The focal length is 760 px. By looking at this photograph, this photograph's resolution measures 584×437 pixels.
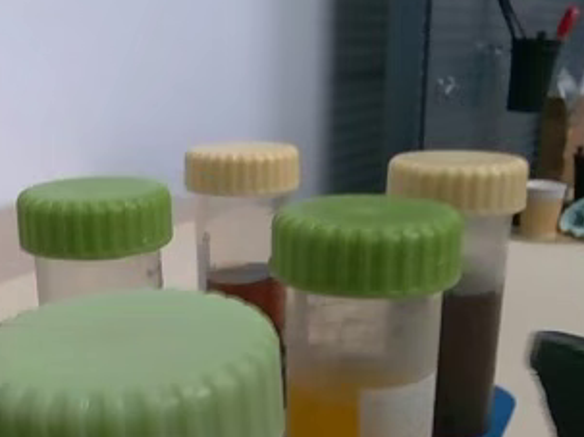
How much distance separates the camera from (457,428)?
0.209 metres

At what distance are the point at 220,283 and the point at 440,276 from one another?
101mm

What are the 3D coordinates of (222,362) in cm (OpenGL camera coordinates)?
(-0.7, -1.4, -7.4)

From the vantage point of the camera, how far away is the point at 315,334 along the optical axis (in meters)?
0.139

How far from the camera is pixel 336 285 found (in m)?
0.133

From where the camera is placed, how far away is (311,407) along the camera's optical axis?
143 mm

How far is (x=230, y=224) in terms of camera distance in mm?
223

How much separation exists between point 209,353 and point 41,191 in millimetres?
101

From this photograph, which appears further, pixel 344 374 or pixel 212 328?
pixel 344 374

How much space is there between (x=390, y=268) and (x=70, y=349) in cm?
6.7

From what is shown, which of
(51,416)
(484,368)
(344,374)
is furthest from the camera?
(484,368)

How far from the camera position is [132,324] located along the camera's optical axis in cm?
8.5

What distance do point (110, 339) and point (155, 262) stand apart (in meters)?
0.088

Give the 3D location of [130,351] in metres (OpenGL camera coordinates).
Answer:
(-0.017, -0.014, -0.077)

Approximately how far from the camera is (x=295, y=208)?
0.147 m

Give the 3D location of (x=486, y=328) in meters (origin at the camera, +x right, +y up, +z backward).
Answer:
(0.051, -0.029, -0.206)

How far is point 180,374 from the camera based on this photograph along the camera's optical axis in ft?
0.234

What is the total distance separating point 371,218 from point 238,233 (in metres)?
0.090

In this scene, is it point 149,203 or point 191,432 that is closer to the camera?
point 191,432

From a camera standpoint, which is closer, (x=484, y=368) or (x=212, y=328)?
(x=212, y=328)

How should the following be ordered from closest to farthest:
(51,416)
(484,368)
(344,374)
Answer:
1. (51,416)
2. (344,374)
3. (484,368)

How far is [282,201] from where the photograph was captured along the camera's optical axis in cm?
23.0
